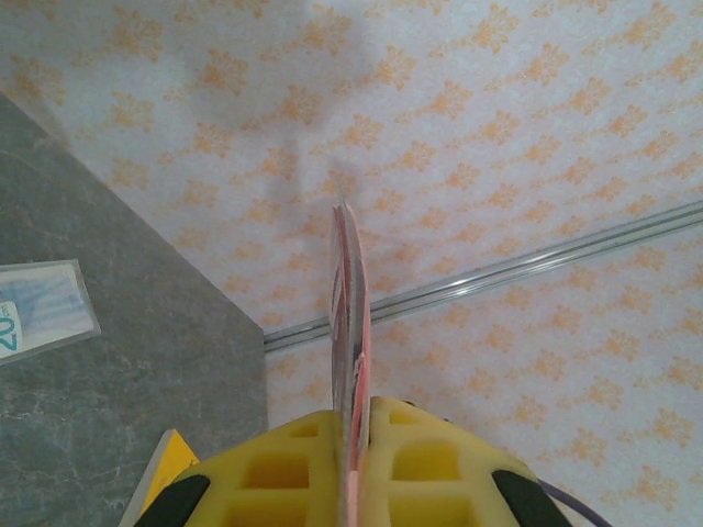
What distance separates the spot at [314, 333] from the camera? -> Around 923 mm.
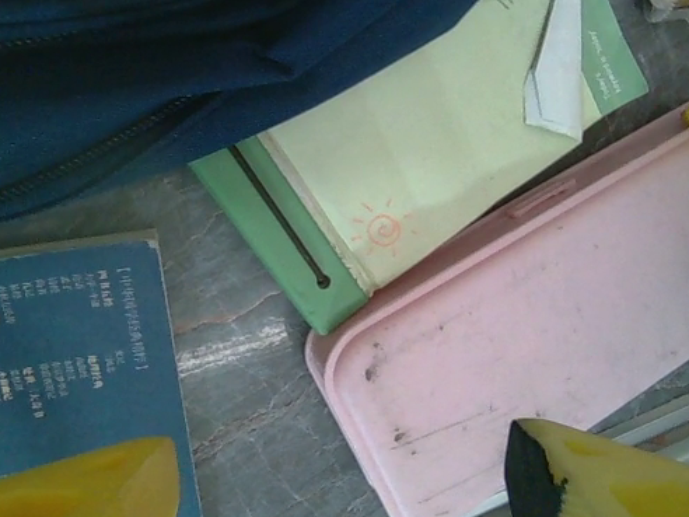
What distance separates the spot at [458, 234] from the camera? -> Around 200 mm.
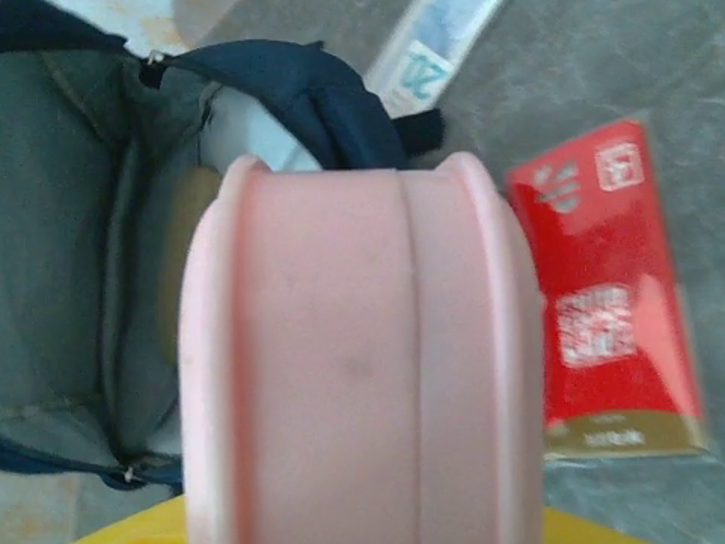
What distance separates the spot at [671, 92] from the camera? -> Around 288 mm.
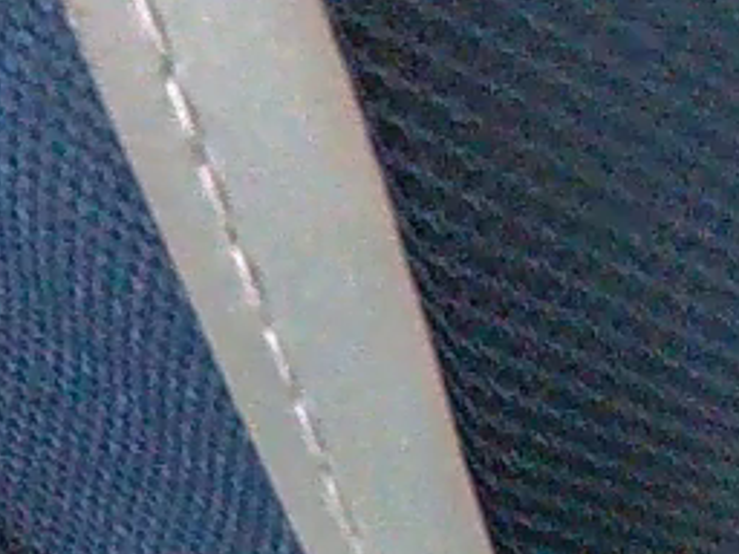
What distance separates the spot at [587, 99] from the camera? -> Around 81 mm.
